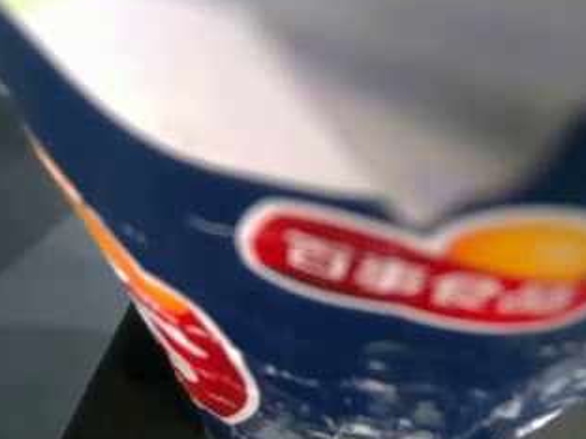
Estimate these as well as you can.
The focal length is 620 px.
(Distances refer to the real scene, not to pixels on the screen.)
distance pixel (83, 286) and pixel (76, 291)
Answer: About 0.5 centimetres.
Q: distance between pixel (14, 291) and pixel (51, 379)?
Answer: About 5.1 centimetres.
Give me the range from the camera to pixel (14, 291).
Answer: About 28.8 centimetres.
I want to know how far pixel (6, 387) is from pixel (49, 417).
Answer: About 2.4 centimetres.
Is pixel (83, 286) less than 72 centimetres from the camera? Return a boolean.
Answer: True
